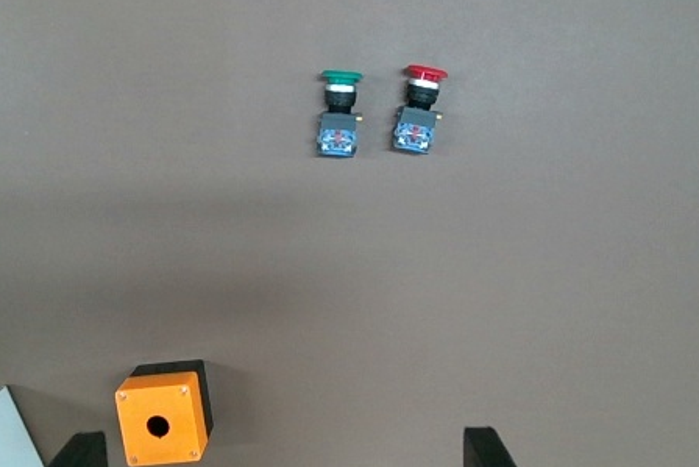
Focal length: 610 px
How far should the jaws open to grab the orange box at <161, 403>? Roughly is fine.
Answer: 8cm.
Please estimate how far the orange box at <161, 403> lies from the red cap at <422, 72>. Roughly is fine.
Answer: 39cm.
